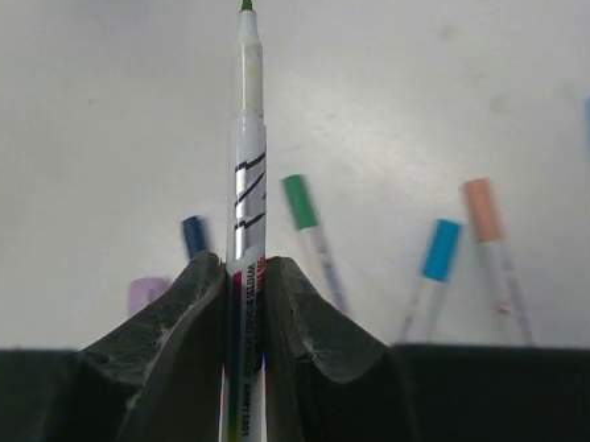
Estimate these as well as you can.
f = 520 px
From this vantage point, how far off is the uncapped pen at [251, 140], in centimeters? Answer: The uncapped pen at [251, 140] sits about 13.3 centimeters away.
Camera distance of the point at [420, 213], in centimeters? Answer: Close to 27.3 centimeters.
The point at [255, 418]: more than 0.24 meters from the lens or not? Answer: no
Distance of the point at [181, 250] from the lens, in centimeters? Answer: The point at [181, 250] sits about 31.1 centimeters away.
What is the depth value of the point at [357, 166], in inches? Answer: The camera is 11.1 inches from the point at [357, 166].
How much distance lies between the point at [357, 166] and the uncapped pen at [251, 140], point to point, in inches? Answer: Roughly 6.2 inches in a straight line.
